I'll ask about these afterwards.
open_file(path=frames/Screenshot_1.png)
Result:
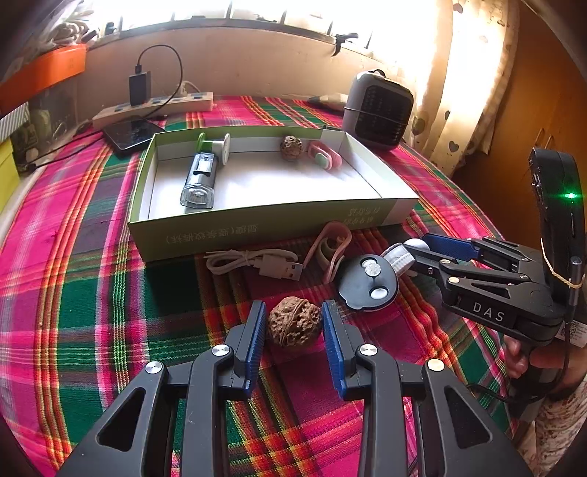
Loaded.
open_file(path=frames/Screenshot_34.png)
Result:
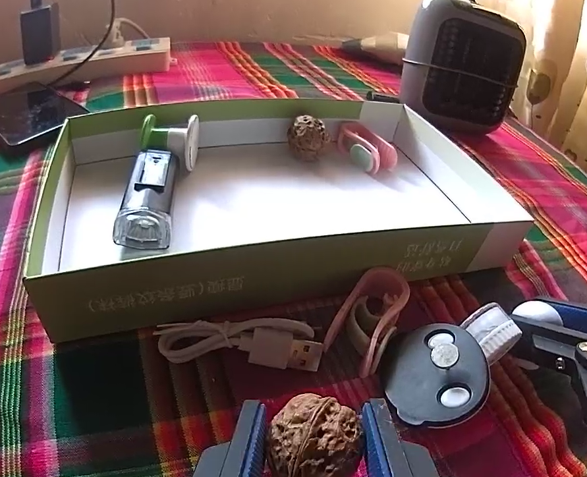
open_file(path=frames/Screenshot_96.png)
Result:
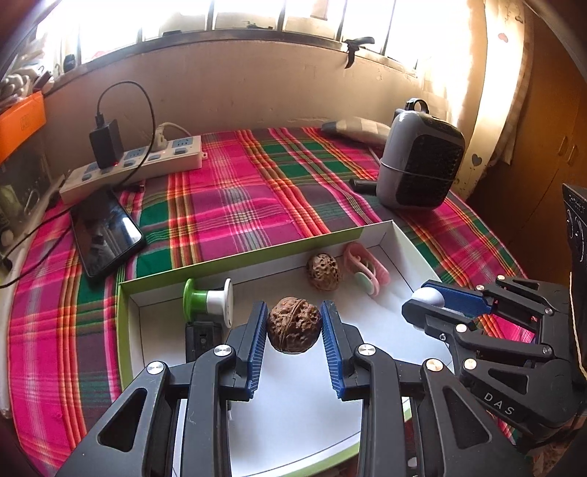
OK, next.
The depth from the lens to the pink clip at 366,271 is 182 mm.
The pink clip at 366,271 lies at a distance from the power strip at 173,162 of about 281 mm.
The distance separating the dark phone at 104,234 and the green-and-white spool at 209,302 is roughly 162 mm.
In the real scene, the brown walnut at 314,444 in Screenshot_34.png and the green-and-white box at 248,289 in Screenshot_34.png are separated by 72 mm, point to point.
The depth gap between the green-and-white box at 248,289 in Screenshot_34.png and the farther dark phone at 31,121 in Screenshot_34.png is 118 mm.
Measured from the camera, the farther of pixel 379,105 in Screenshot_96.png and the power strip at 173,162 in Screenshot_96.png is pixel 379,105 in Screenshot_96.png.
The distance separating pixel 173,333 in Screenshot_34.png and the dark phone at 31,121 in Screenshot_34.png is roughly 254 mm.
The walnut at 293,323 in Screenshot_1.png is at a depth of 106 mm.
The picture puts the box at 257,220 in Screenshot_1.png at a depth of 140 mm.
